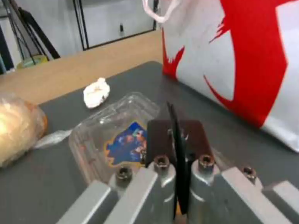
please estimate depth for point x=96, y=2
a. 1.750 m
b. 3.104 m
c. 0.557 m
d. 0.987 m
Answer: b
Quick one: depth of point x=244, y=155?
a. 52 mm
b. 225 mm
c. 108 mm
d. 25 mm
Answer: b
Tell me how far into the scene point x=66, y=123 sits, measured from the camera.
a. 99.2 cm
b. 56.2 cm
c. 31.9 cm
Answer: c
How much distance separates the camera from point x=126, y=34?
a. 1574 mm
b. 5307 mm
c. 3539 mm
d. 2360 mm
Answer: c
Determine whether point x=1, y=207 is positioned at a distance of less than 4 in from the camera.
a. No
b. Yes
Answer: a
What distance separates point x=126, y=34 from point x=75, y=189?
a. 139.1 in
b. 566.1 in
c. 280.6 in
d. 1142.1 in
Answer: a
